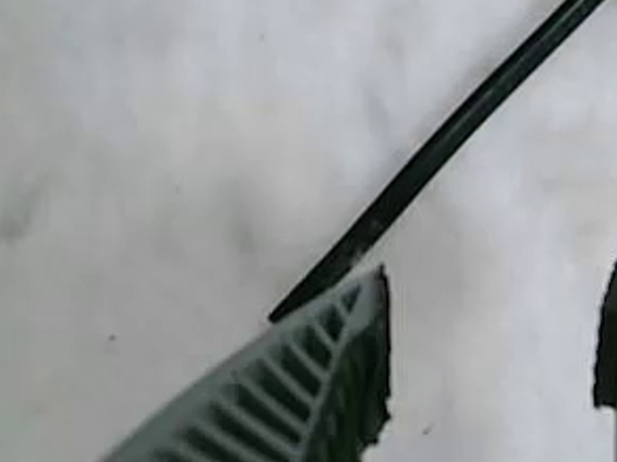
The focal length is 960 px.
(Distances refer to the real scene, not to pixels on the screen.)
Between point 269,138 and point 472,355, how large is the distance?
0.147 feet

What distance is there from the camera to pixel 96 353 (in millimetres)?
157

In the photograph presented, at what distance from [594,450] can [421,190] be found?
0.045 m

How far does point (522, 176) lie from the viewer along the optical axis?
14.0cm

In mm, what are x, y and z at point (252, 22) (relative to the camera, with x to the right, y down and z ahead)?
(-9, -32, 148)

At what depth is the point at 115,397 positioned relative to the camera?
6.15 inches

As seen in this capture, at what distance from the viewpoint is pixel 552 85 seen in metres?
0.138

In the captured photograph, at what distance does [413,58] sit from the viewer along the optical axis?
0.468 ft

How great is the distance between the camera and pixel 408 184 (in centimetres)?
14.0

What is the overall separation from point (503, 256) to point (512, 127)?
1.9 centimetres

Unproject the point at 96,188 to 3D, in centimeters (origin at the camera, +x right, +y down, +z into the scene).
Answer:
(-3.3, -0.7, 15.6)

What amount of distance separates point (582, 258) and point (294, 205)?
0.044m

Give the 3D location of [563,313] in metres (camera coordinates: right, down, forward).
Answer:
(0.037, 0.012, 0.139)

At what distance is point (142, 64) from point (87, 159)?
0.017 m

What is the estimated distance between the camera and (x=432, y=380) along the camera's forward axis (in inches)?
5.68

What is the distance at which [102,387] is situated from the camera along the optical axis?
0.157 m

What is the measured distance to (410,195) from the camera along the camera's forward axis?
14.1cm
